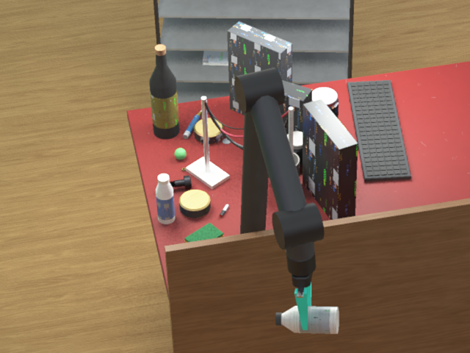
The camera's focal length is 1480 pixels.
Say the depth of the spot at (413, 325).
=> The picture puts the spot at (413, 325) at a depth of 3.89 meters.
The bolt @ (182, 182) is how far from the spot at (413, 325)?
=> The spot at (413, 325) and the bolt @ (182, 182) are 0.75 meters apart.
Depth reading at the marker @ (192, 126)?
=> Looking through the camera, the marker @ (192, 126) is about 4.28 meters away.
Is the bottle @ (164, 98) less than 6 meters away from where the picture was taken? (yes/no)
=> Yes.
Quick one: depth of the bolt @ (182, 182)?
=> The camera sees the bolt @ (182, 182) at a depth of 4.08 meters.
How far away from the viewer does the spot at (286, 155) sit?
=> The spot at (286, 155) sits 3.22 meters from the camera.
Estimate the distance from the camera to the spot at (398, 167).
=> The distance from the camera to the spot at (398, 167) is 4.12 meters.
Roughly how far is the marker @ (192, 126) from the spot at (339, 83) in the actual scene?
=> The 3D distance between the marker @ (192, 126) and the spot at (339, 83) comes to 0.48 meters.
